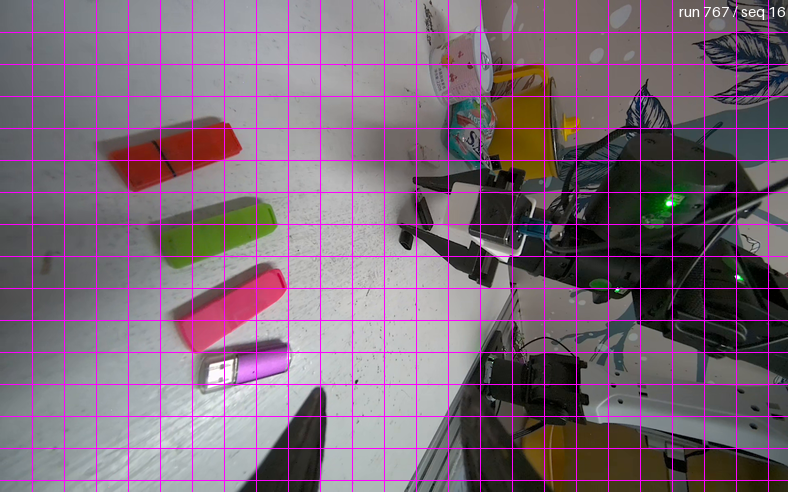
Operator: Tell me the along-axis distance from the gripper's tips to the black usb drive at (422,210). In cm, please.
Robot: 24.6 centimetres
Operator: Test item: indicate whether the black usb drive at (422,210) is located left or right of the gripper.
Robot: right
